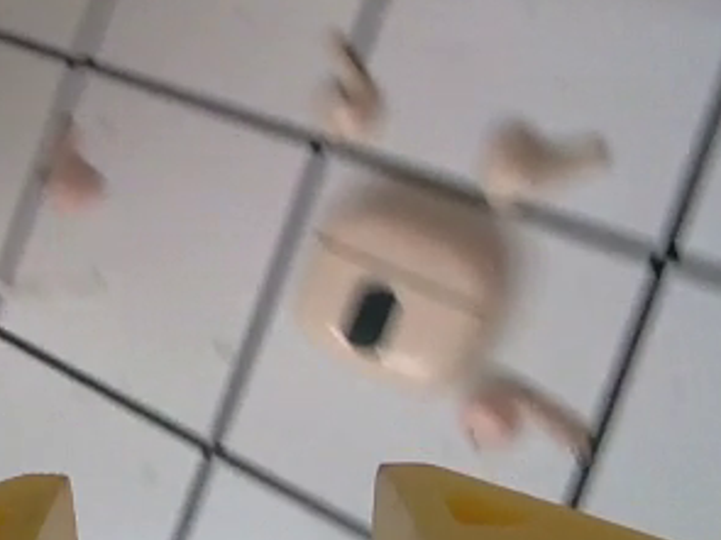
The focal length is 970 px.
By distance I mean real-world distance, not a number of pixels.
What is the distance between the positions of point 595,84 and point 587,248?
4.4 cm

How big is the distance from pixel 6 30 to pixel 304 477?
0.639 ft

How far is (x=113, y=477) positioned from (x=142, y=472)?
0.011 m

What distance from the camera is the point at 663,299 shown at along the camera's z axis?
263 millimetres

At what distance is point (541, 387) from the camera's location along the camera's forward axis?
0.271 meters

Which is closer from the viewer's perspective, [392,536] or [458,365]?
[392,536]

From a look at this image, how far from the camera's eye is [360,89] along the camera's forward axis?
0.956ft

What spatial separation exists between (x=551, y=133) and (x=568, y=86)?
0.044ft

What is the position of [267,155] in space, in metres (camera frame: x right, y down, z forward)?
(-0.029, -0.036, 0.301)

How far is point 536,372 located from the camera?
10.71 inches

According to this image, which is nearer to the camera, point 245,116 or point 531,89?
point 531,89

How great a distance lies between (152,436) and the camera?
0.309m

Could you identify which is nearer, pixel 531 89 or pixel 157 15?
pixel 531 89

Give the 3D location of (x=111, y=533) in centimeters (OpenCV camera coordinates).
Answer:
(-8.0, 8.5, 31.2)

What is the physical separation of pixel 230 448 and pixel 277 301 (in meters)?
0.047

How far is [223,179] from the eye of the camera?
30.6 cm

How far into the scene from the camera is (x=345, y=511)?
0.287 m

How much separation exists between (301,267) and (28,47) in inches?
5.40

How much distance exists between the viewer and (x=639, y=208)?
26.6 cm

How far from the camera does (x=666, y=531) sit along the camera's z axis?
0.260 meters

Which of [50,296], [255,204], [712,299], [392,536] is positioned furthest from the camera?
[50,296]

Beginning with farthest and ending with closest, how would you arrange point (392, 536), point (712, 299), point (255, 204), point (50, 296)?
point (50, 296)
point (255, 204)
point (712, 299)
point (392, 536)

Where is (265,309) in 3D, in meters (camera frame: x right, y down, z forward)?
(-0.030, 0.012, 0.299)
